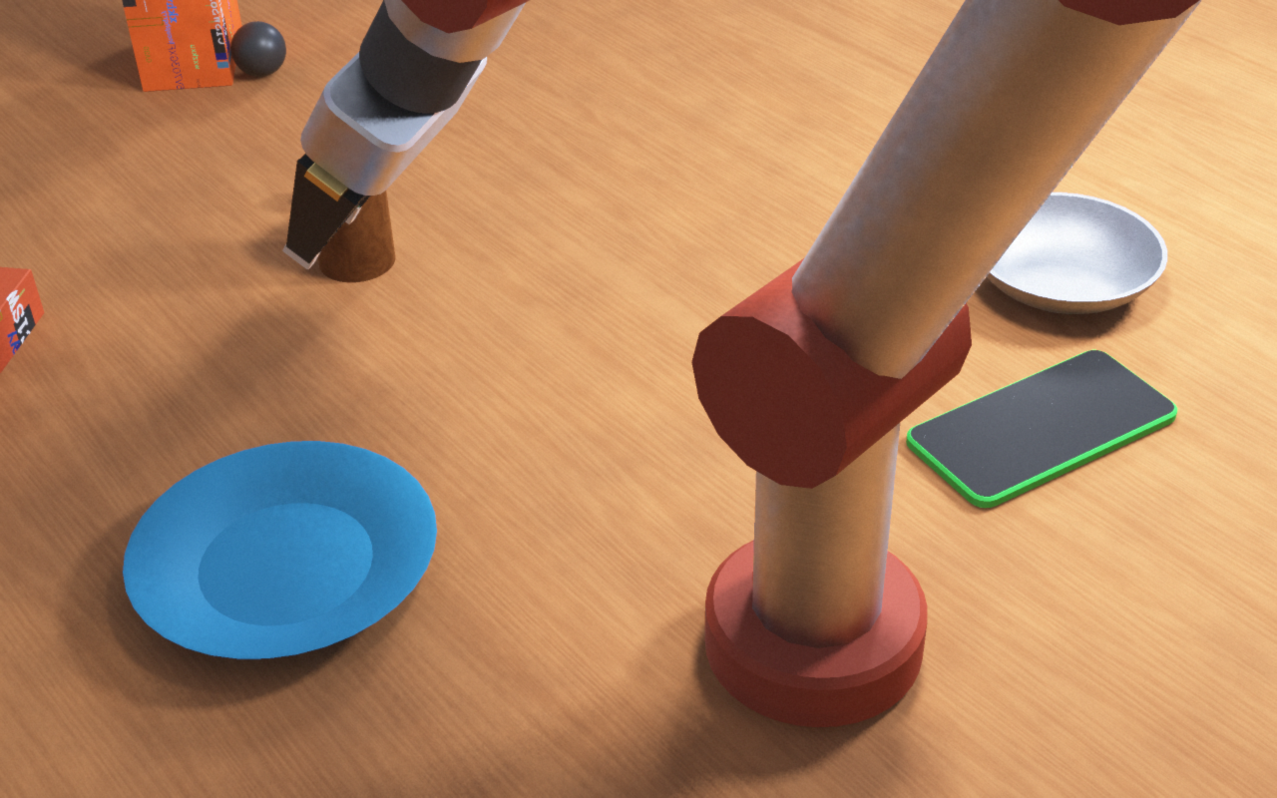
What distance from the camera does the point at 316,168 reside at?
873mm

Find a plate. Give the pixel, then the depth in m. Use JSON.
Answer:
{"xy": [279, 550], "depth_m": 0.906}

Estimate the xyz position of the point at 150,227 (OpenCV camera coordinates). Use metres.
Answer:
(-0.339, -0.119, 1.162)

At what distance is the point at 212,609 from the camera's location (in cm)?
87.2

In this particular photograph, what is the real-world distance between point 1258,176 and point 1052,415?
333 millimetres

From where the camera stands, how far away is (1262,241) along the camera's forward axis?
1119mm

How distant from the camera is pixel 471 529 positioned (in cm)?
92.1

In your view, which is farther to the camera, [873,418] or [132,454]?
[132,454]

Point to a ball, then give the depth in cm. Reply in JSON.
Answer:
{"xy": [258, 49], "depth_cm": 129.7}

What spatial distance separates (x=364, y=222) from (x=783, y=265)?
0.28 m

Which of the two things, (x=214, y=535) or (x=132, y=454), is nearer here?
(x=214, y=535)

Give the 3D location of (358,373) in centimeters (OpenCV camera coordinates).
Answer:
(-17.2, -1.6, 103.0)

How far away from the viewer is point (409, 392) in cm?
101.5

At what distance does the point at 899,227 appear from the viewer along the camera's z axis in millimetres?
620

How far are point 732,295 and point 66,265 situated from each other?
449 mm

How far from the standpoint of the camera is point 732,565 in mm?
846

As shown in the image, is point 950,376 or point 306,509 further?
point 306,509

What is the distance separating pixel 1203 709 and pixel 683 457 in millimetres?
313

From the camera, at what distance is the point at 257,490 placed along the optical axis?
3.071 feet
